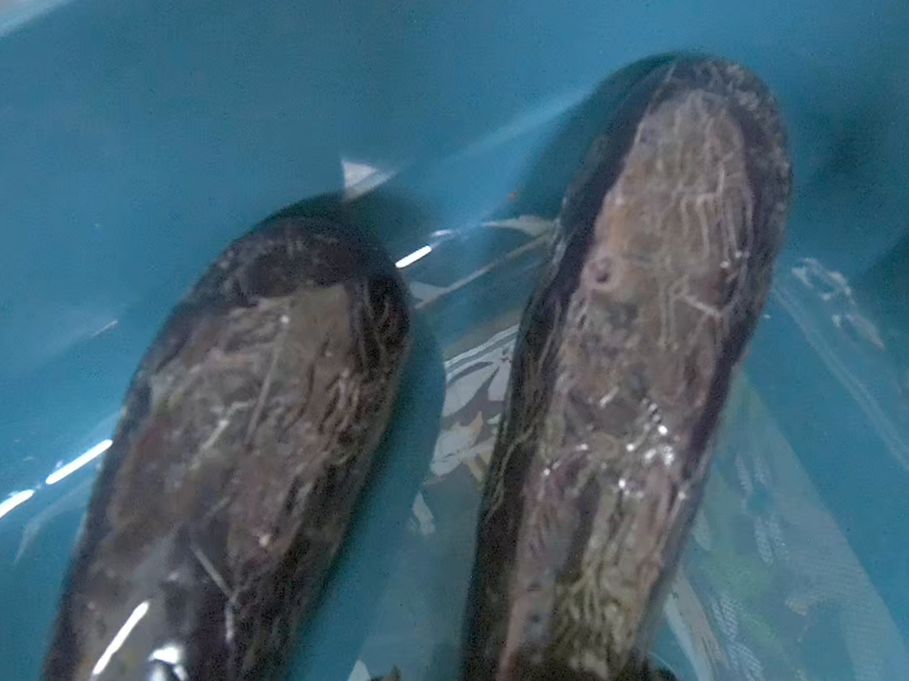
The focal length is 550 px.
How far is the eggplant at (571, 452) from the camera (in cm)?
9.0
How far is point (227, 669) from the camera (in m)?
0.087
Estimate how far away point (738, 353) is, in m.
0.092
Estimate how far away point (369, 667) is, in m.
0.116
